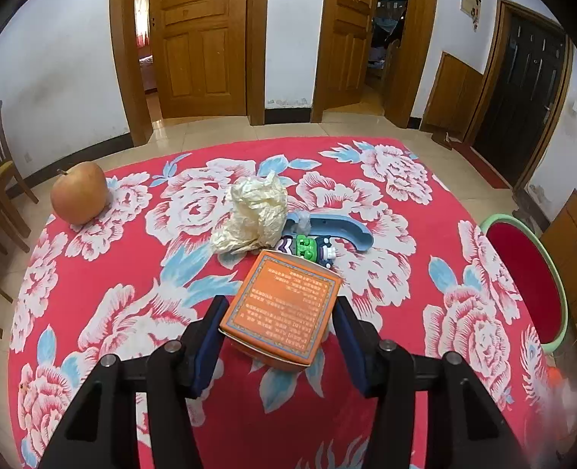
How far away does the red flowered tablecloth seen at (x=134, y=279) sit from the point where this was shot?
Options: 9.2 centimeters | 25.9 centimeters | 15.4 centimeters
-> 15.4 centimeters
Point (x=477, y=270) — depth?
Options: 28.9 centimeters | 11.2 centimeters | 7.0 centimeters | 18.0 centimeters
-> 18.0 centimeters
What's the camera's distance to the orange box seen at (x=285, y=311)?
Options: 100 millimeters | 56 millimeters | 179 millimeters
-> 100 millimeters
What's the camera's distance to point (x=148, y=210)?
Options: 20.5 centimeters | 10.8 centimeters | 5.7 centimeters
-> 20.5 centimeters
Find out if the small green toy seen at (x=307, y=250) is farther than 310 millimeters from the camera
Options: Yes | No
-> No
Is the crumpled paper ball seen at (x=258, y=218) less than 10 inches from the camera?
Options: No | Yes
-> Yes
